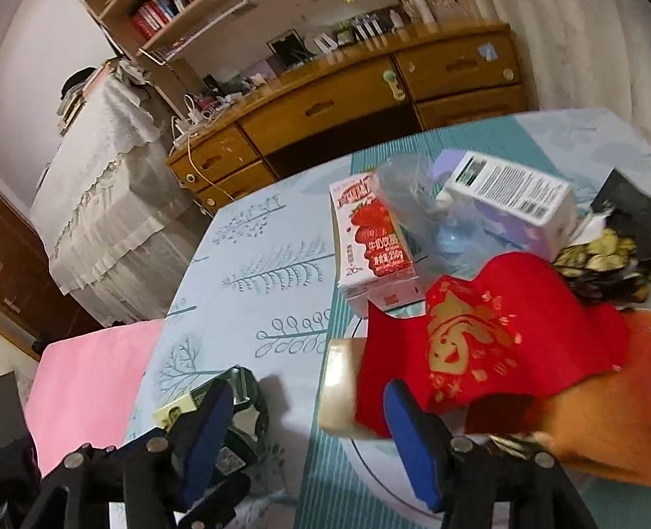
The actual distance between the red wrapper at x=495, y=340 and the spot at pixel x=87, y=147 is close to 153.3 centimetres.
Looking at the red wrapper at x=495, y=340 and the spot at pixel x=152, y=197, the camera sits closer to the red wrapper at x=495, y=340.
The distance between the lens and the spot at pixel x=429, y=276 is 21.0 centimetres.
The spot at pixel x=522, y=149 appears at a camera distance of 26.1 centimetres.
As the crow flies, the spot at pixel x=429, y=276 to the spot at pixel x=239, y=479 is 18.5 centimetres.
